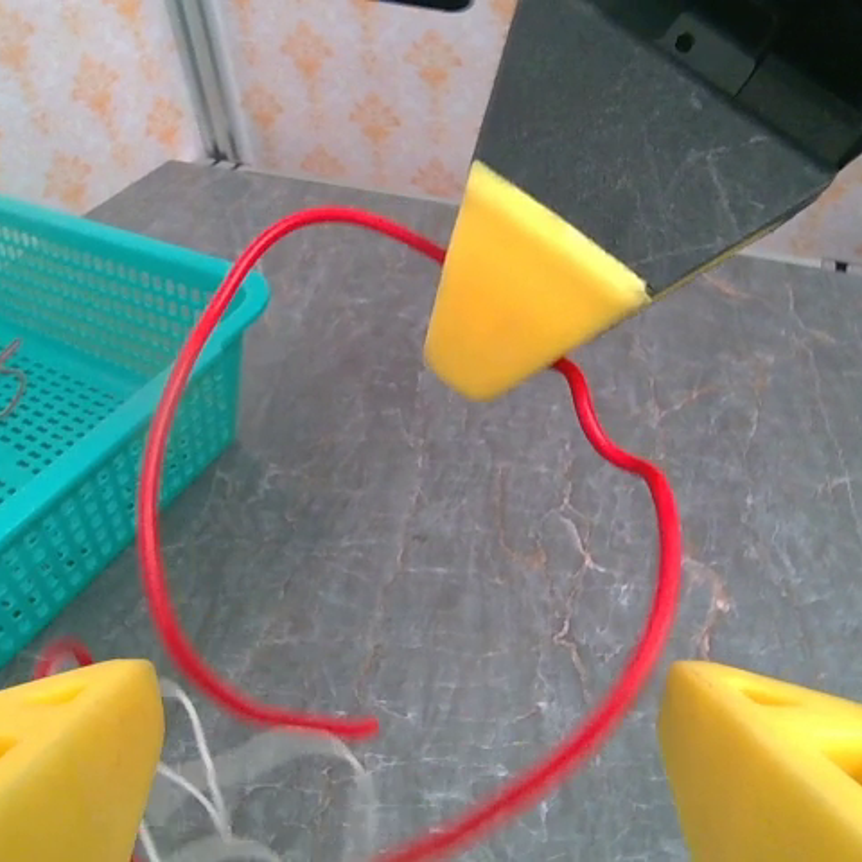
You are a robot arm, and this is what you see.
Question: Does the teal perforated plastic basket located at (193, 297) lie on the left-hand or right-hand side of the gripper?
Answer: left

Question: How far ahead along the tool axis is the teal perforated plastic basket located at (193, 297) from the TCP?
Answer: 33.7 cm more.

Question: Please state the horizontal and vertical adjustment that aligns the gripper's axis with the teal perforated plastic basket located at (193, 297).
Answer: It's 12.7 cm left and 3.7 cm down.

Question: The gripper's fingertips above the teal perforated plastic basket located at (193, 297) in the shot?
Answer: No.

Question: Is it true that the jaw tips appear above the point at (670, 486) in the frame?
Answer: No.

